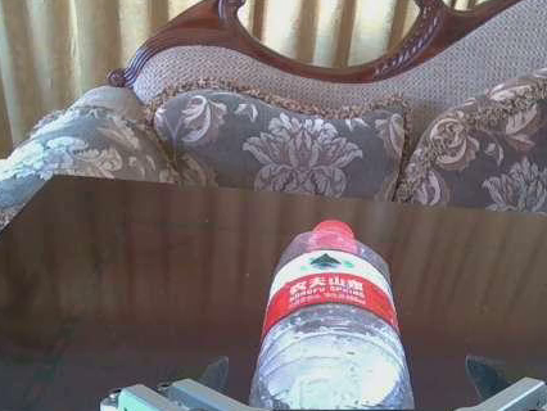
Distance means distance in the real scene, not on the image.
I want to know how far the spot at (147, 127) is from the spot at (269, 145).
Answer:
Roughly 307 millimetres.
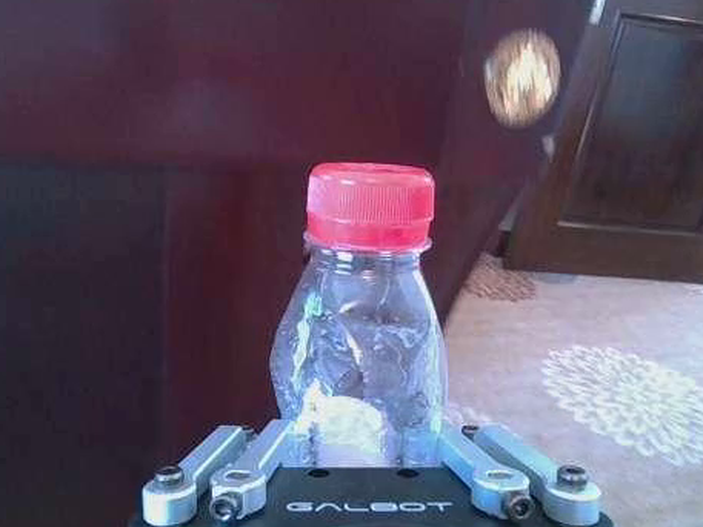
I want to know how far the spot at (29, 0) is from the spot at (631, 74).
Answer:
Roughly 1873 millimetres.
